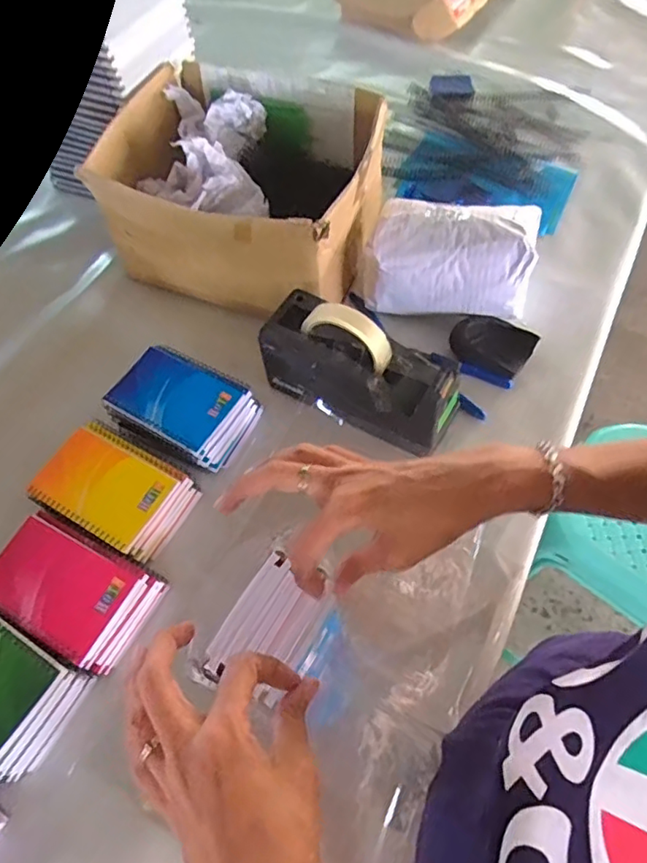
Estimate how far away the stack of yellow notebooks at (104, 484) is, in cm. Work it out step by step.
Edge pixels: (52, 456), (177, 530)
Physical span ≈ 14.3 cm
Apparent span = sqrt((177 - 52)^2 + (530 - 456)^2) = 145 px
Focal length ≈ 570 px
Depth = focal length * physical span / apparent span = 570 * 14.3 / 145 = 56.2 cm
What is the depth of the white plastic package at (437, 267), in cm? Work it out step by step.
Edge pixels: (362, 254), (535, 264)
Physical span ≈ 20.1 cm
Apparent span = sqrt((535 - 362)^2 + (264 - 254)^2) = 173 px
Depth = focal length * physical span / apparent span = 570 * 20.1 / 173 = 66.2 cm
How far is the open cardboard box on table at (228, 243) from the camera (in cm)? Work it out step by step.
Edge pixels: (77, 175), (381, 175)
Physical span ≈ 37.5 cm
Apparent span = 381 - 77 = 304 px
Depth = focal length * physical span / apparent span = 570 * 37.5 / 304 = 70.3 cm
